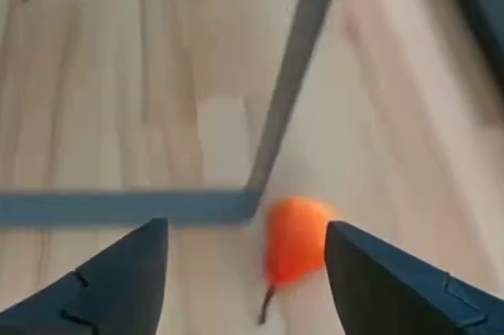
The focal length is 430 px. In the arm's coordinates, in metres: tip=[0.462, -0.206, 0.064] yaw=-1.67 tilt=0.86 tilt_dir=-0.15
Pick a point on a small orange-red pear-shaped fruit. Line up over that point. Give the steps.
Small orange-red pear-shaped fruit: pixel (300, 218)
Spot straight below the gripper: (230, 294)
Gap right in the picture ≈ 0.029 m
Gap up in the picture ≈ 0.030 m
Picture right, in the arm's axes = (cos(yaw), sin(yaw)) = (cos(-1.67), sin(-1.67)) = (-0.099, -0.995)
Picture up, in the arm's axes = (-sin(yaw), cos(yaw)) = (0.995, -0.099)
Move = gap right * picture right + gap up * picture up = 0.029 * (-0.099, -0.995) + 0.030 * (0.995, -0.099) = (0.027, -0.032) m
Target = tip + move = (0.462, -0.206) + (0.027, -0.032) = (0.489, -0.238) m
Length of the move = sqrt(0.027^2 + (-0.032)^2) = 0.042 m
Lined up already (within 0.02 m)? 0.042 >= 0.02, so no
